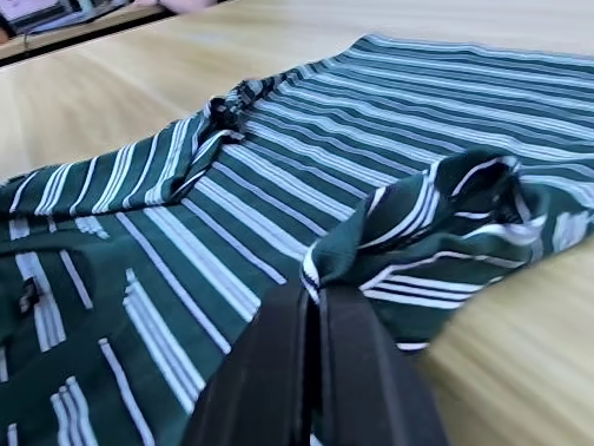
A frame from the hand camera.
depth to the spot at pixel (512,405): 4.3 inches.
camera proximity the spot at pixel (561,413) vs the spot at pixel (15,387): The spot at pixel (561,413).
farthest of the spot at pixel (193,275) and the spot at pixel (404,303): The spot at pixel (193,275).
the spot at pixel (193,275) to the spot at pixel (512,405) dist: 5.6 inches.
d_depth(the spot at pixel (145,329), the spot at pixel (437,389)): 1.5 inches.
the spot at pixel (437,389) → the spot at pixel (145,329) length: 4.7 inches.
